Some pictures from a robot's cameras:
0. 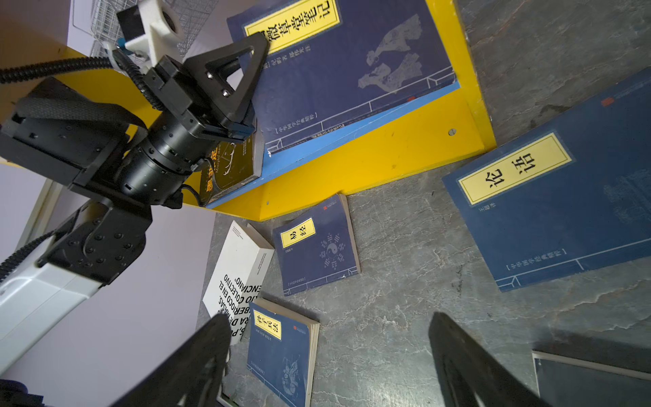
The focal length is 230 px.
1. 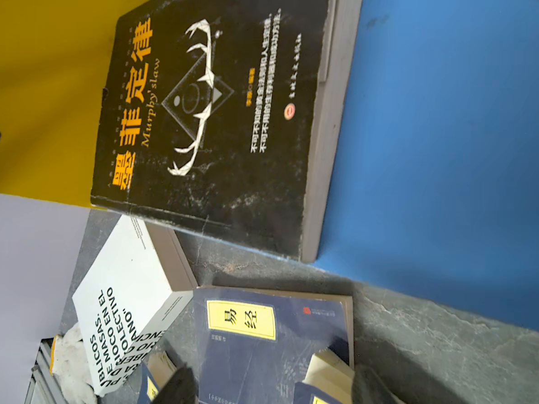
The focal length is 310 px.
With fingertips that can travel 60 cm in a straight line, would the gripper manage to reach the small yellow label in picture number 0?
yes
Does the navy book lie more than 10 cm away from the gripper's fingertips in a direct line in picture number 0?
yes
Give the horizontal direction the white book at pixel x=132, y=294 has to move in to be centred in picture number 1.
right
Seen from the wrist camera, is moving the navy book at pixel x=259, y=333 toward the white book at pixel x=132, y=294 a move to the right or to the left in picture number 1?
left
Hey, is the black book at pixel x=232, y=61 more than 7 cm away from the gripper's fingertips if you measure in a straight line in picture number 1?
yes
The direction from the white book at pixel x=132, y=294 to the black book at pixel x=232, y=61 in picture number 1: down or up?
up
